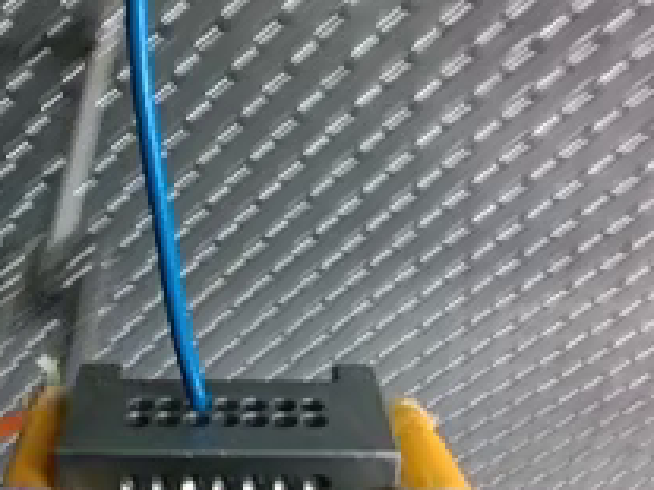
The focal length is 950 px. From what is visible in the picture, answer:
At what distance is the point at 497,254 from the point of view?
1.283ft

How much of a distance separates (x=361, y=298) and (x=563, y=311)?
0.278 feet

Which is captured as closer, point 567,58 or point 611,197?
point 567,58

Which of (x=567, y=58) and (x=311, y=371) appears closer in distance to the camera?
(x=567, y=58)

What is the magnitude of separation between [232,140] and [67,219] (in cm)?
11.1

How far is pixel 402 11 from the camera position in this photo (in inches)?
12.38

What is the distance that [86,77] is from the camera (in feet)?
0.963

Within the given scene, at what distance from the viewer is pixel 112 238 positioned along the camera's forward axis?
14.97 inches

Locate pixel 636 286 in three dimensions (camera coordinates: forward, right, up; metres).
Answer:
(0.406, 0.125, -0.017)

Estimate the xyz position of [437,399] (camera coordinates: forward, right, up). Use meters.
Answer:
(0.459, 0.052, -0.074)

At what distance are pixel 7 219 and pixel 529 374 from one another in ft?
0.792

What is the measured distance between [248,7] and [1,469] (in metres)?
0.314

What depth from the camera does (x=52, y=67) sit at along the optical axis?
0.323 meters

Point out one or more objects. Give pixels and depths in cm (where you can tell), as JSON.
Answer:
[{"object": "blue cable", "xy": [153, 147]}, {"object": "thin post", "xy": [83, 140], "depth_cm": 27.4}, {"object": "black connector", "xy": [222, 469]}]

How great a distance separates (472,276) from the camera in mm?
400

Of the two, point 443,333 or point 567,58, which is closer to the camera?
point 567,58

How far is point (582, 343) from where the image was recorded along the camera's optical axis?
1.412 ft

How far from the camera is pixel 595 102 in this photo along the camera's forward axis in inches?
13.42
